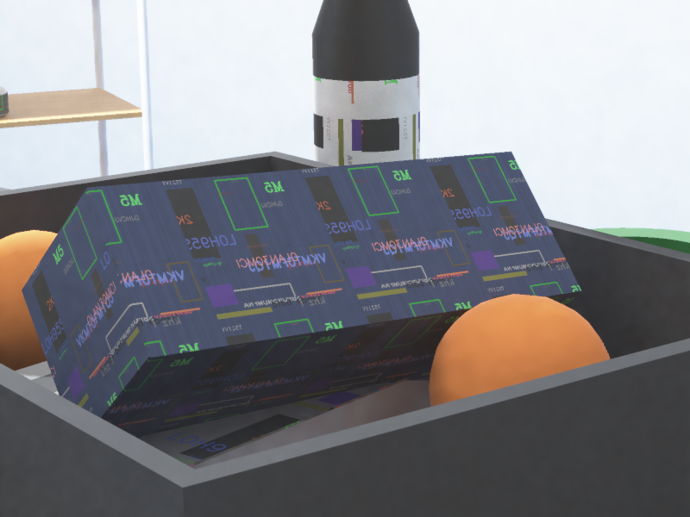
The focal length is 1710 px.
Q1. In terms of distance to the camera, which is greater: pixel [27, 277] or the box located at [279, 283]?
A) the box located at [279, 283]
B) pixel [27, 277]
A1. B

Q2. In terms of distance to the camera, which is greater: pixel [586, 467] or pixel [43, 372]?
A) pixel [586, 467]
B) pixel [43, 372]
A2. B

Q3. In terms of distance to the camera, which is greater: pixel [299, 80] or pixel [13, 458]?
A) pixel [299, 80]
B) pixel [13, 458]
A3. A

Q4. What's the camera's distance to pixel [510, 182]?
A) 3176 millimeters
B) 714 millimeters
C) 6696 millimeters
D) 1506 millimeters
A4. B

Q5. what depth is pixel [484, 377] at
A) 626 millimeters
B) 1220 millimeters
A5. A

